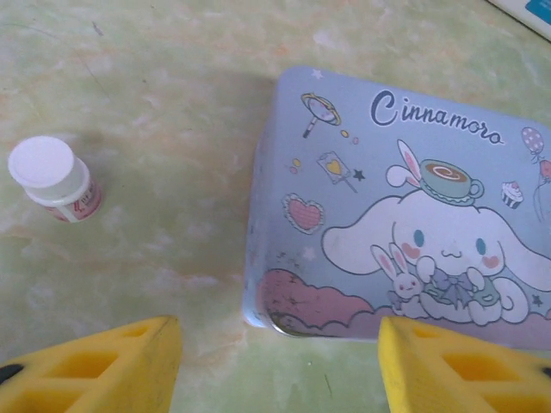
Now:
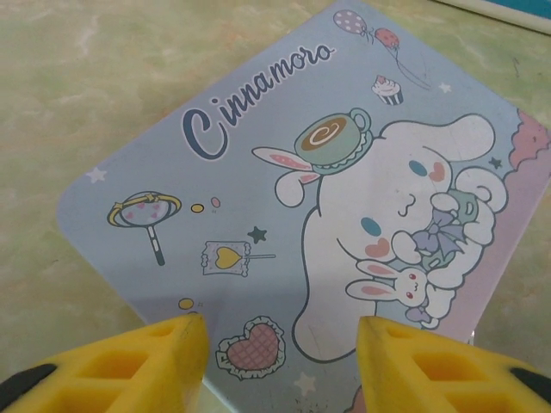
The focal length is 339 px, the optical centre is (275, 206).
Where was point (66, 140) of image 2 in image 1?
[205, 46]
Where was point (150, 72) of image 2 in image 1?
[273, 12]
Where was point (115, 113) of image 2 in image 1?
[243, 36]
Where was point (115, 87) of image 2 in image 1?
[246, 16]
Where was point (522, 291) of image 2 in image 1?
hidden
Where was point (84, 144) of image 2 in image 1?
[218, 53]
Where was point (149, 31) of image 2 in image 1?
out of view
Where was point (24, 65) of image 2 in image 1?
out of view
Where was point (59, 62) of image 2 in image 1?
out of view
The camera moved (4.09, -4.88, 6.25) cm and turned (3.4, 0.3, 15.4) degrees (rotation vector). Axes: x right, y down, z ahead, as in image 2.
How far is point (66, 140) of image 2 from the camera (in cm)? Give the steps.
In image 1: (205, 46)
Lens distortion: small
Without the rotation = (205, 46) rotated by (-3.4, -0.3, -15.4) degrees = (168, 93)
Shift in x = 168 - 66 = 102 px
Pixels from centre = 168 - 275 = -107 px
Depth = (focal length * move right - pixels from centre * move ahead) / shift = (339 * 4.09 - (-107) * 6.25) / 102 = (1386.51 - (-668.75)) / 102 = 2055.26 / 102 = 20.1 cm
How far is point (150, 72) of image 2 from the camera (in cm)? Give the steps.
In image 1: (273, 12)
Lens distortion: small
Without the rotation = (273, 12) rotated by (-3.4, -0.3, -15.4) degrees = (224, 45)
Shift in x = 224 - 150 = 74 px
Pixels from centre = 224 - 275 = -51 px
Depth = (focal length * move right - pixels from centre * move ahead) / shift = (339 * 4.09 - (-51) * 6.25) / 74 = (1386.51 - (-318.75)) / 74 = 1705.26 / 74 = 23.0 cm
